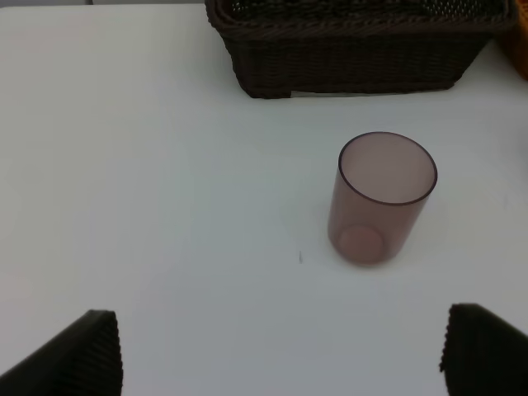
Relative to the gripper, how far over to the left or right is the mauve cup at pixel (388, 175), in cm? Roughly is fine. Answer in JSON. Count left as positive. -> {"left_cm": -9}
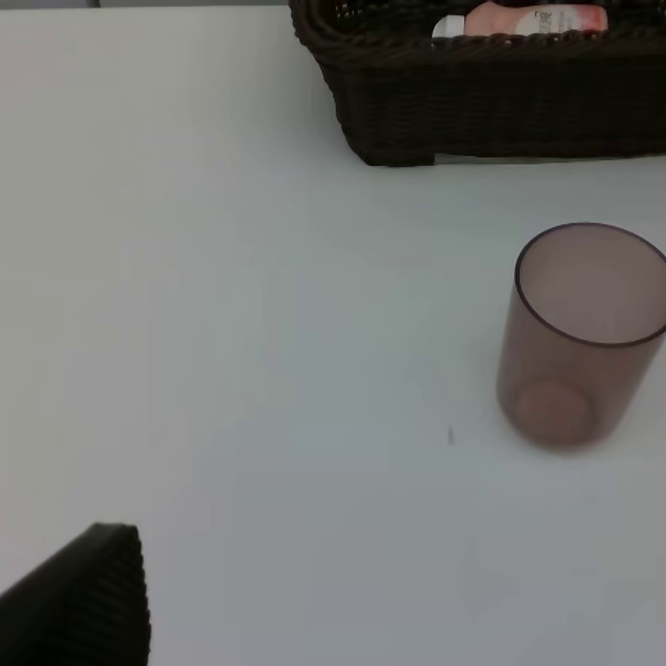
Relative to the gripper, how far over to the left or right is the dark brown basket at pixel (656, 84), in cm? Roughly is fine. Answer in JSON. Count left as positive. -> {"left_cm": -15}
